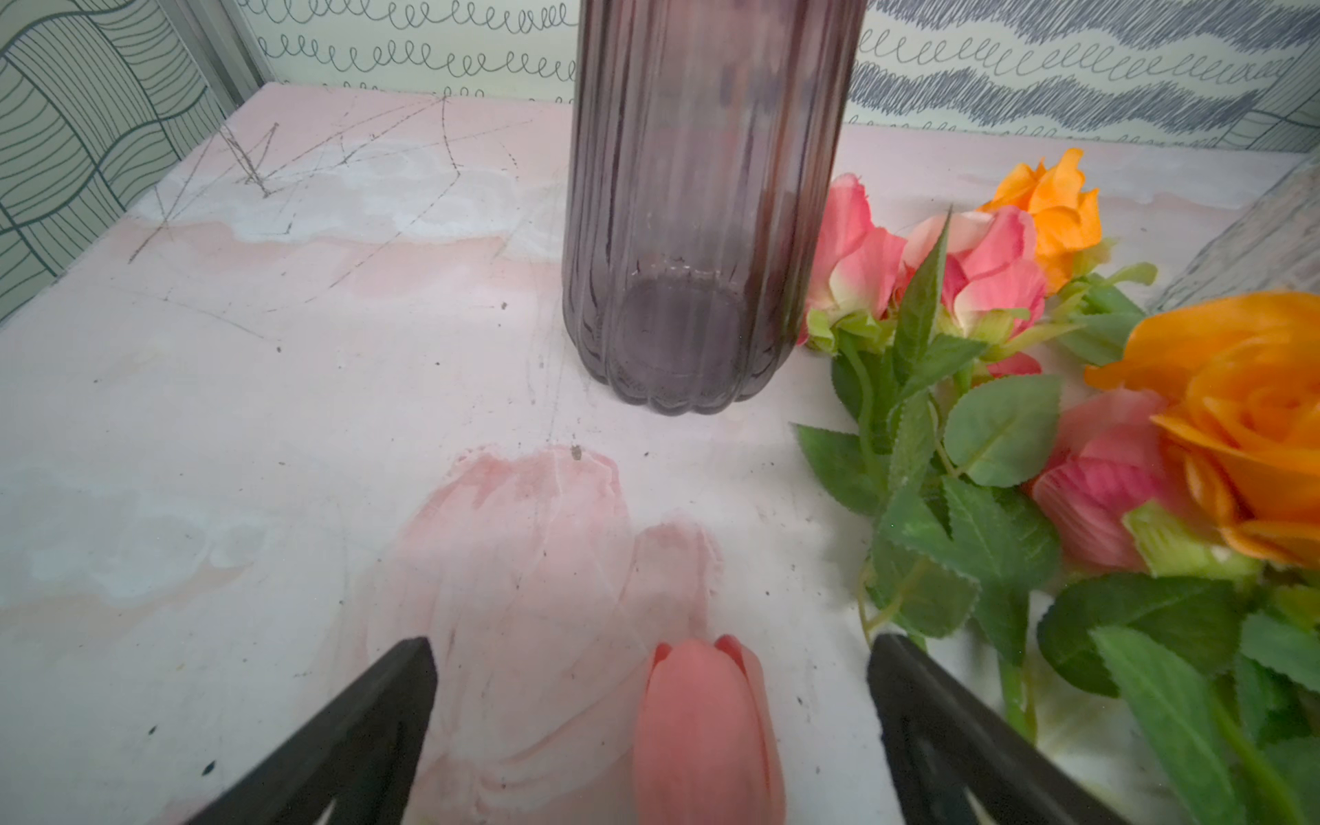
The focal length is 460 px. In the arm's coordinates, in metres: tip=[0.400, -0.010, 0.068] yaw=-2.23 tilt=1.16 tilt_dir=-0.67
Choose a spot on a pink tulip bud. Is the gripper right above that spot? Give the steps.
Pink tulip bud: pixel (705, 728)
Spot straight below the gripper: (648, 691)
Gap right in the picture ~ 0.013 m
Gap up in the picture ~ -0.007 m
Picture right, in the arm's axes = (cos(yaw), sin(yaw)) = (cos(-2.23), sin(-2.23)) = (-0.612, -0.790)
Picture up, in the arm's axes = (-sin(yaw), cos(yaw)) = (0.790, -0.612)
Move = gap right * picture right + gap up * picture up = 0.013 * (-0.612, -0.790) + (-0.007) * (0.790, -0.612) = (-0.013, -0.006) m
New position = tip + move = (0.400, -0.010) + (-0.013, -0.006) = (0.387, -0.016) m
Length of the move = sqrt((-0.013)**2 + (-0.006)**2) = 0.014 m
Lined up (within 0.02 m)? 0.014 < 0.02, so yes
